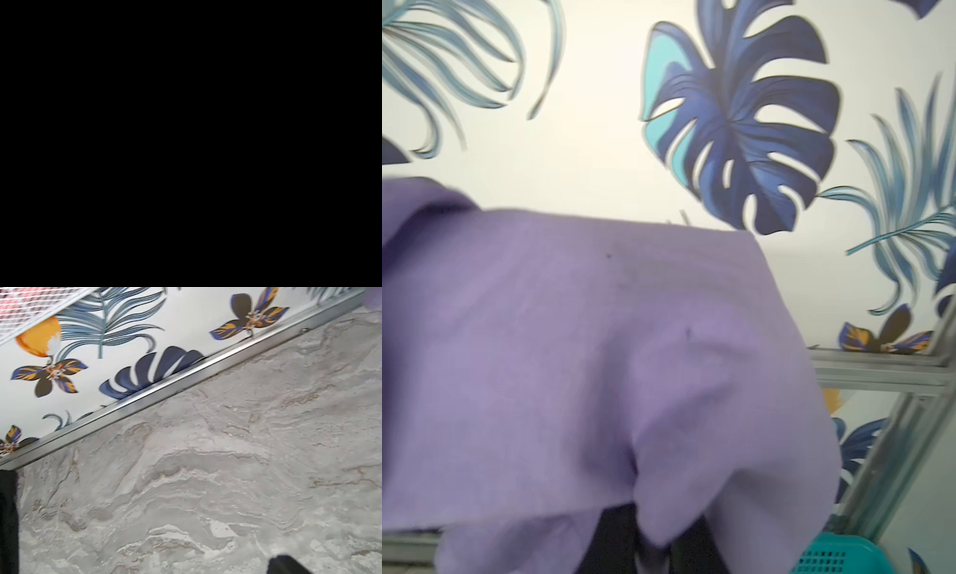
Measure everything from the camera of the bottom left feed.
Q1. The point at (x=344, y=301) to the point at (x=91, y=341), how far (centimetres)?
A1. roughly 42.6 centimetres

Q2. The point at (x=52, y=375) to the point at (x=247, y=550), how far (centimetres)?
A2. roughly 38.6 centimetres

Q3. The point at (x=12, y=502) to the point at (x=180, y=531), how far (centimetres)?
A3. roughly 32.0 centimetres

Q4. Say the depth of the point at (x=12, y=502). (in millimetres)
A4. roughly 510 millimetres

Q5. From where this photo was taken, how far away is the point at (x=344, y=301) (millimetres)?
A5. roughly 549 millimetres

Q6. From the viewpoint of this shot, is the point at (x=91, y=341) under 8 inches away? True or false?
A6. false

